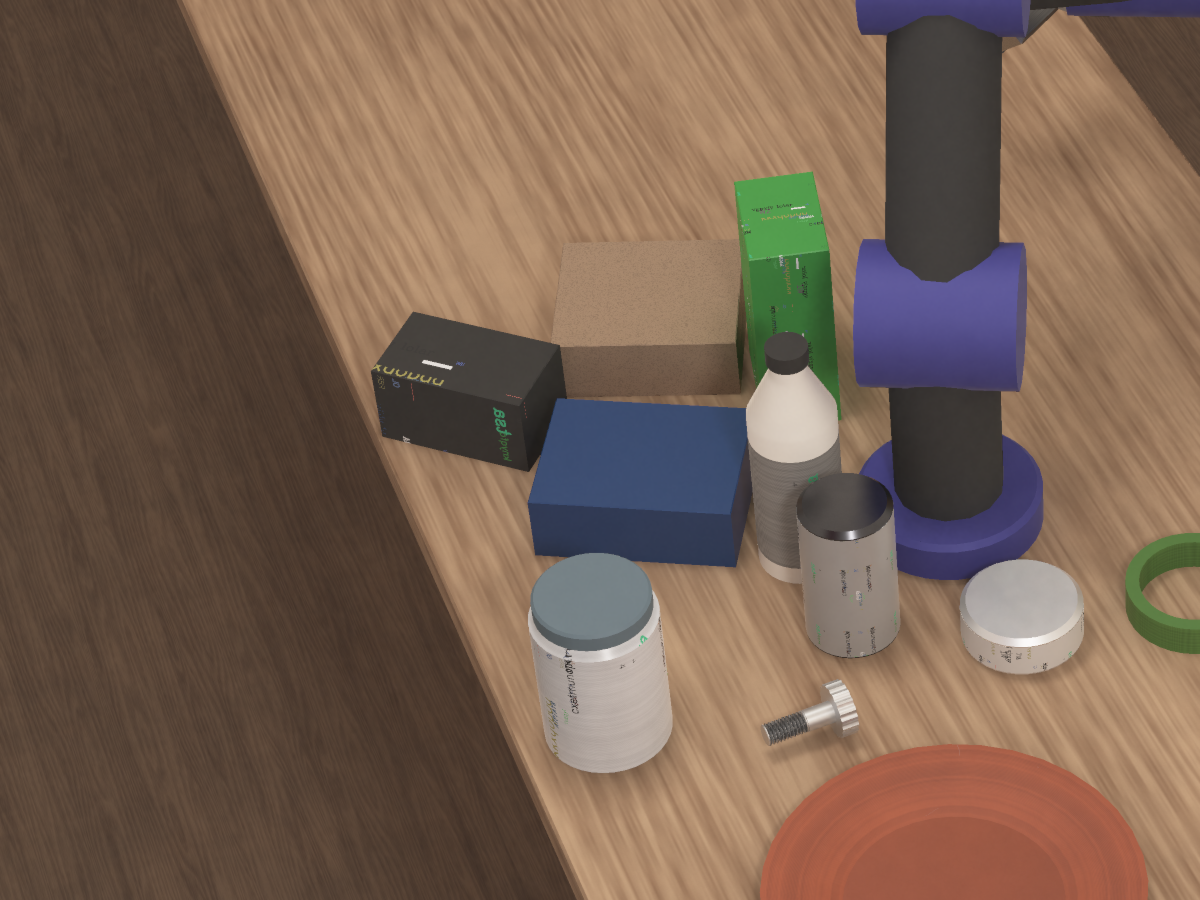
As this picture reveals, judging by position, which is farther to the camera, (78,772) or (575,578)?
(78,772)

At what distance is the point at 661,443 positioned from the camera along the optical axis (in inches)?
110.78

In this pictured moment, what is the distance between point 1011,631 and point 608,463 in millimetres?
326

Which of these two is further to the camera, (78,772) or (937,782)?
(78,772)

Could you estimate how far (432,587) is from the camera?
373.6 centimetres

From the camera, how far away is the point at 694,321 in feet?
9.55

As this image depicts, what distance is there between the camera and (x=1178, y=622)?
267.6 centimetres

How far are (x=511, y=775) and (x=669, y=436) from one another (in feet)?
2.63

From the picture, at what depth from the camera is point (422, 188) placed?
10.309 feet

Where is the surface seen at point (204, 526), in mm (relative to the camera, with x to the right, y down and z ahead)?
(-387, 75, 3829)

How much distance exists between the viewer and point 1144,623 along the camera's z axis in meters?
2.69

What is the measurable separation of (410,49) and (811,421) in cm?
74.6

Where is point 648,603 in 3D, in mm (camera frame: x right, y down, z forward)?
(32, 101, 2584)

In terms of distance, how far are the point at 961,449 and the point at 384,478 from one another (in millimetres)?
1236

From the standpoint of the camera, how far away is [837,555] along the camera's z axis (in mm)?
2641

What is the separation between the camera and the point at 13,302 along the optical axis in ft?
13.48

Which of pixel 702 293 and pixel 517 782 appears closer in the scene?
pixel 702 293

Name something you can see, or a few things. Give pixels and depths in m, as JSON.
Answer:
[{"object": "jar", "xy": [600, 663], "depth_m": 2.576}, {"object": "can", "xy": [1022, 616], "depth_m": 2.679}]
